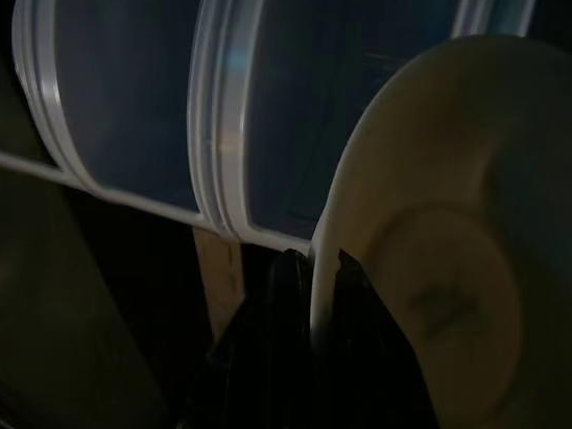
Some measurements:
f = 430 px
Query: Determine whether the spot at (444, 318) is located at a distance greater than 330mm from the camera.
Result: no
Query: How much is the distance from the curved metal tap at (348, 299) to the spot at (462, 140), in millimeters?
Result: This image doesn't seem to have a curved metal tap in it.
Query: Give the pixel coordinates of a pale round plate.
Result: (456, 269)
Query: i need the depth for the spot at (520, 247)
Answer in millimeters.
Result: about 151mm
